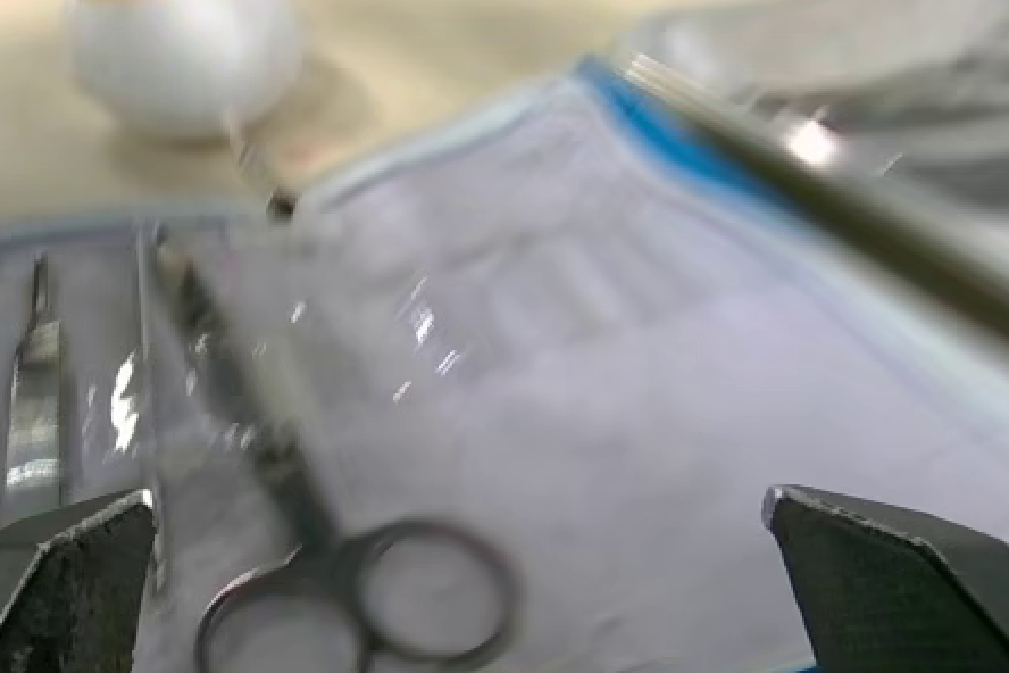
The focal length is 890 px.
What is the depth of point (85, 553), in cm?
8.0
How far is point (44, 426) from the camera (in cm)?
15.8
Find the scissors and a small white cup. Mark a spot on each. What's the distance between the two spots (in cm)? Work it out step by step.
Scissors: pixel (310, 565), depth: about 13.5 cm
Small white cup: pixel (167, 23), depth: about 23.9 cm
Difference in the image plane: about 14.2 cm
Depth difference = 23.9 - 13.5 = 10.4 cm
Total distance = sqrt(difference in the image plane^2 + depth difference^2) = sqrt(14.2^2 + 10.4^2) = 17.6 cm
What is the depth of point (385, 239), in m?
0.208
